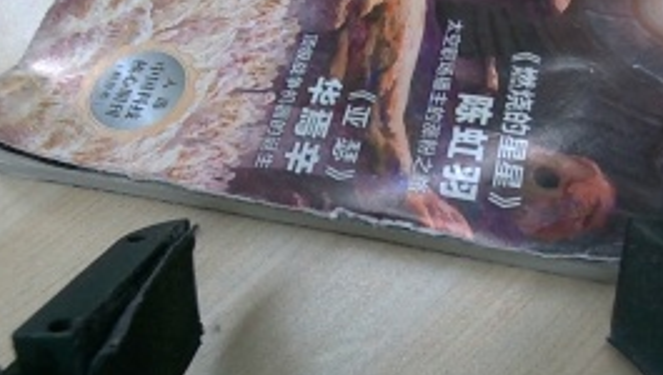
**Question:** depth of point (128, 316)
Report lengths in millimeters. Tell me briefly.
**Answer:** The z-distance from the camera to point (128, 316) is 72 mm.

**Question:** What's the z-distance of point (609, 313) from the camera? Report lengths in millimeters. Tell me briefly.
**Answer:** The image puts point (609, 313) at a depth of 99 mm.

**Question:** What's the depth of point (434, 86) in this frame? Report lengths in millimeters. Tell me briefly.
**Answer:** The camera is separated from point (434, 86) by 122 mm.

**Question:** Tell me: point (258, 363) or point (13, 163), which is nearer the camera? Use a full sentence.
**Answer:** Looking at point (258, 363) and point (13, 163), the camera sits closer to point (258, 363).

